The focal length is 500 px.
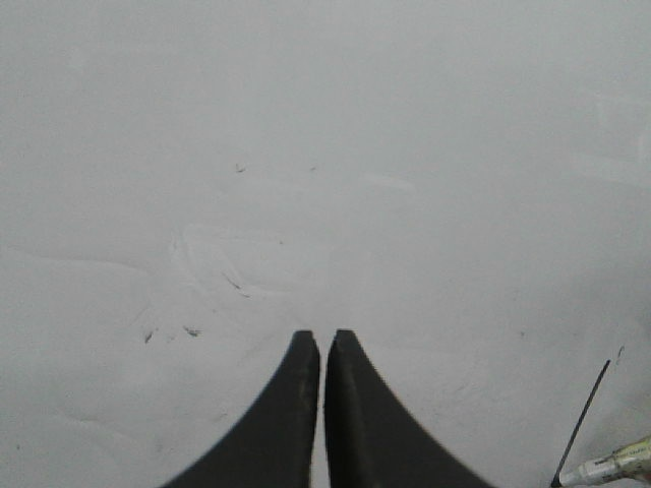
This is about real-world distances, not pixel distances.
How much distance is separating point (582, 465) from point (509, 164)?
22.2cm

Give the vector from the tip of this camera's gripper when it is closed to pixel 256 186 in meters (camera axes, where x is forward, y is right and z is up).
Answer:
(0.088, -0.028, 0.048)

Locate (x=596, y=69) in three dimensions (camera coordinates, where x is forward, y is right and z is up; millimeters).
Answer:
(245, 131, 75)

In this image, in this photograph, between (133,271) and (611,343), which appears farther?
(611,343)

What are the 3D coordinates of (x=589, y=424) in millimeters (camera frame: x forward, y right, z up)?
(320, 166, -127)

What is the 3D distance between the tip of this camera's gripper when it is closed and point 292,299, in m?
0.108

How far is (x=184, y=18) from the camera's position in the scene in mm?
185

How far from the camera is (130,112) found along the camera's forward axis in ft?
0.607

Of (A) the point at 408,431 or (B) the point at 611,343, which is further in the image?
(B) the point at 611,343

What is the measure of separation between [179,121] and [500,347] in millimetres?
201

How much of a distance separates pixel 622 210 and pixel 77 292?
0.883ft

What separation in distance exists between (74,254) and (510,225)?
196 mm

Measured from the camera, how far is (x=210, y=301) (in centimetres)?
21.1

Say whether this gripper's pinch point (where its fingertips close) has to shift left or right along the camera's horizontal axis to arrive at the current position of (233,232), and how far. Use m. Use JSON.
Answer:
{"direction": "left", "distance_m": 0.038}

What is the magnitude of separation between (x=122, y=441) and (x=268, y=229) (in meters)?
0.111

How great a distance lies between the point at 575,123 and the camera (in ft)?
0.815

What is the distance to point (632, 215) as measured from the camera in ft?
0.909

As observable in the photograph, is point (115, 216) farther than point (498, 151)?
No

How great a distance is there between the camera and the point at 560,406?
0.304m

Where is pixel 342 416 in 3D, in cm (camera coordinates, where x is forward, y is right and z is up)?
(8.1, 0.3, -3.1)

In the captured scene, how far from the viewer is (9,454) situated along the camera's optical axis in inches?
7.99

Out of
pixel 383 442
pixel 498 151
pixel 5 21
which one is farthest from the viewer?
pixel 498 151

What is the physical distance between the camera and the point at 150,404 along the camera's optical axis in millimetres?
216

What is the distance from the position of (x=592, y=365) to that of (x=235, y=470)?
298 mm

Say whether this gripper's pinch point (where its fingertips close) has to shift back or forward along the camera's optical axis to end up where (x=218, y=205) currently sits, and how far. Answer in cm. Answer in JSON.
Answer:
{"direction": "forward", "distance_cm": 8.5}

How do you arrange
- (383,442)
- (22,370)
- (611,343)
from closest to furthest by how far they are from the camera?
1. (383,442)
2. (22,370)
3. (611,343)

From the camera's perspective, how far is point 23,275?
7.30 inches
